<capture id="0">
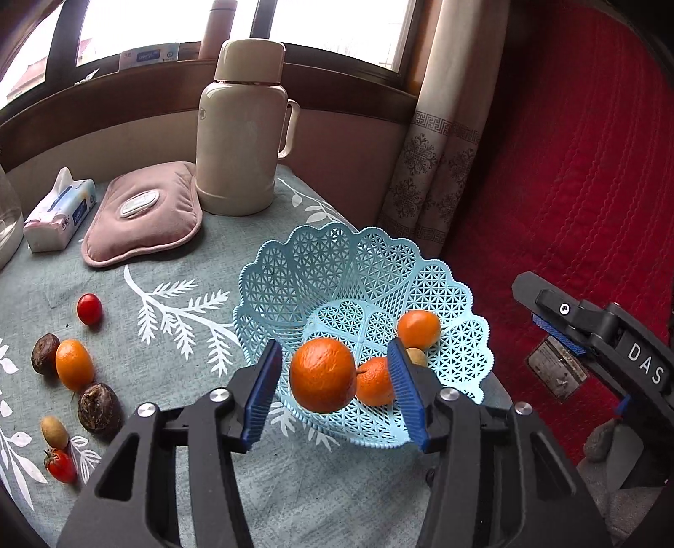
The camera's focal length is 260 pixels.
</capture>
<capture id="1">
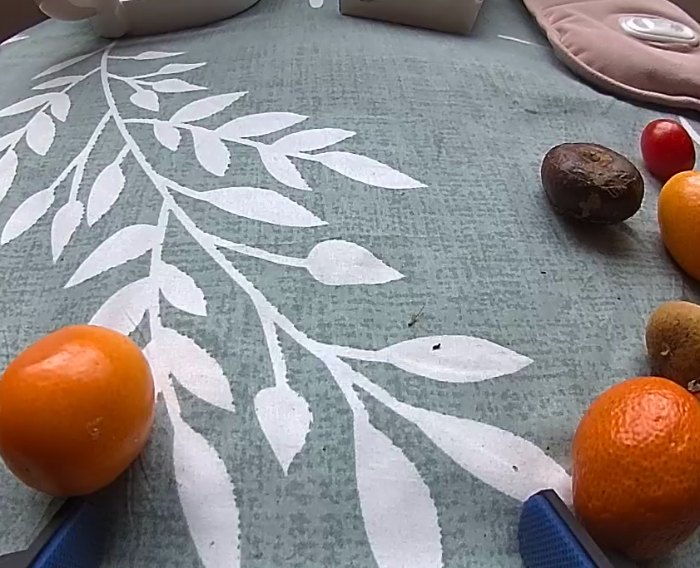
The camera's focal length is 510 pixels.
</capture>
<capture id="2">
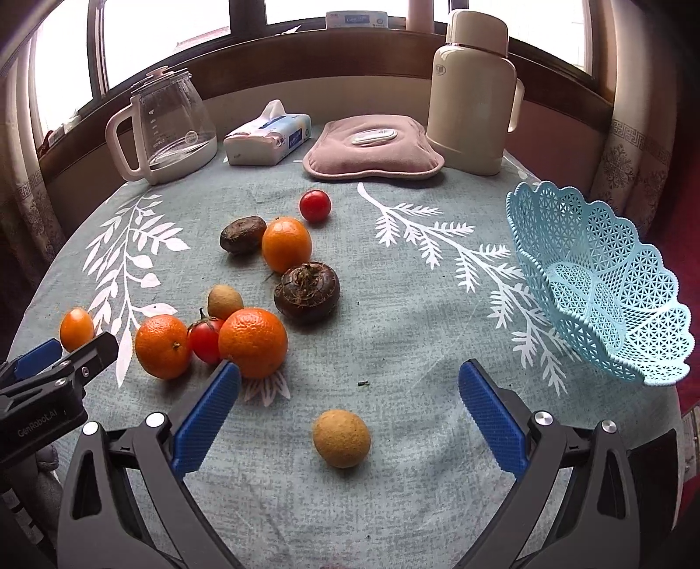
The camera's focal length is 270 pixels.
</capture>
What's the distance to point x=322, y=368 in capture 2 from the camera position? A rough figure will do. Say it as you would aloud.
one hundred forty-eight millimetres
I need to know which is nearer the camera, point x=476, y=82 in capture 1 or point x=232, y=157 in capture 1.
point x=232, y=157 in capture 1
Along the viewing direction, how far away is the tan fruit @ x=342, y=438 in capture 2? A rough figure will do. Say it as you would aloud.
one hundred one millimetres
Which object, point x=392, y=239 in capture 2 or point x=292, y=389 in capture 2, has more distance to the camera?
point x=392, y=239 in capture 2
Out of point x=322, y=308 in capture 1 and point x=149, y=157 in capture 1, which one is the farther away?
point x=149, y=157 in capture 1
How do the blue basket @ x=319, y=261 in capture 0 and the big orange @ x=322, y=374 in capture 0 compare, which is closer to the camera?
the big orange
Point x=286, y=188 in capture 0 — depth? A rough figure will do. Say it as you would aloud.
four hundred twenty-three millimetres
